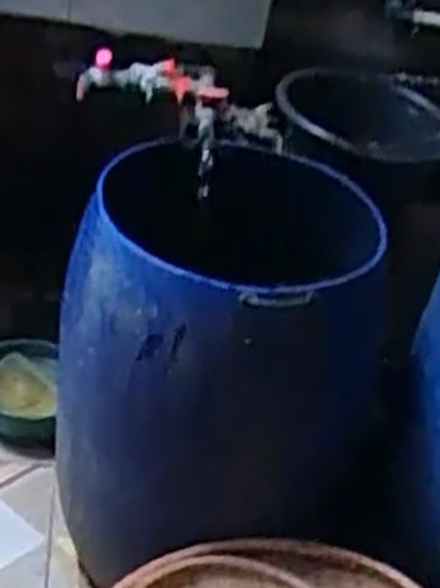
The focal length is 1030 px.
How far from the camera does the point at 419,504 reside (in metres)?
1.645

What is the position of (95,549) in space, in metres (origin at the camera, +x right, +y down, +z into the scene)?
(-0.241, 0.492, 1.939)

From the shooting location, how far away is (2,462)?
202.7 centimetres

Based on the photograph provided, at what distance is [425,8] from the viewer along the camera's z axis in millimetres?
2300

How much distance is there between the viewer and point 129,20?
188.5 cm

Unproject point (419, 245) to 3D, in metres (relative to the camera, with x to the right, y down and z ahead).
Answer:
(0.350, -0.081, 1.837)

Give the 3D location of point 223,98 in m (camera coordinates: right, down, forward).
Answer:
(0.006, -0.312, 1.742)

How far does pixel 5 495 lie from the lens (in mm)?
1987

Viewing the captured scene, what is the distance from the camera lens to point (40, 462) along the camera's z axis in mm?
2064

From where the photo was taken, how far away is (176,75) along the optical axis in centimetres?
175.9

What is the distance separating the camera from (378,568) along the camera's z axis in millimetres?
1511

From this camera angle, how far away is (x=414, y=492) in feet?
5.434
